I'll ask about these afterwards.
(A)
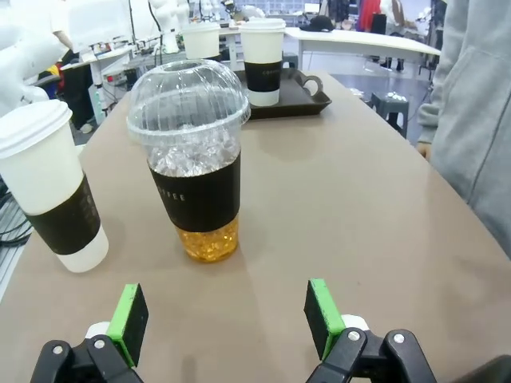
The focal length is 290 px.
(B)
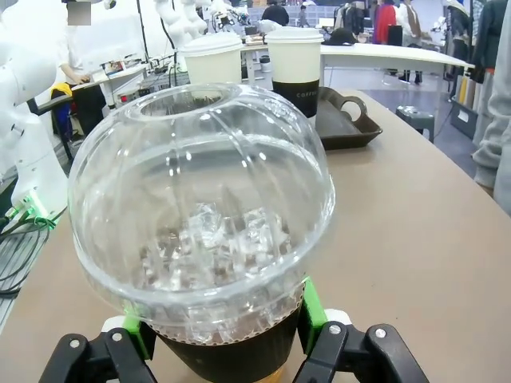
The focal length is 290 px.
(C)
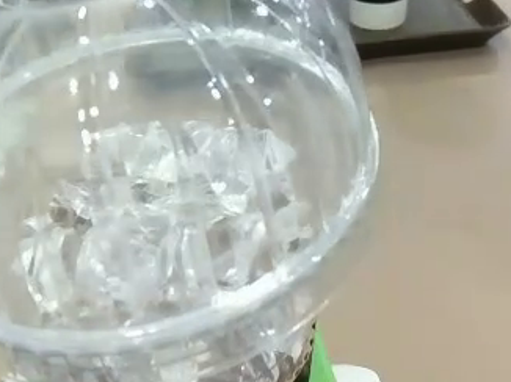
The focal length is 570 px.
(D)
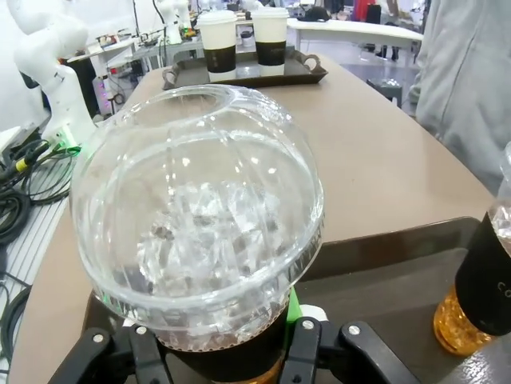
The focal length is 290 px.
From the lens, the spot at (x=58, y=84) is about 24.7 inches away.
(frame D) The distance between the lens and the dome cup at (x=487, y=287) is 4.9 inches.
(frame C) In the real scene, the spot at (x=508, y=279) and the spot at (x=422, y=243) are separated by 2.4 inches, point to point.
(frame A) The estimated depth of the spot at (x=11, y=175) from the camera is 6.7 inches.
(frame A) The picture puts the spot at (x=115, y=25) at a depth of 74.0 inches.
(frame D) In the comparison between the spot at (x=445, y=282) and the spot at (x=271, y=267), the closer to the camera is the spot at (x=271, y=267).
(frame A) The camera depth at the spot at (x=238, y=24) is 80.8 inches.
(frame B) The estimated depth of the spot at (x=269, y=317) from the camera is 3.4 inches.
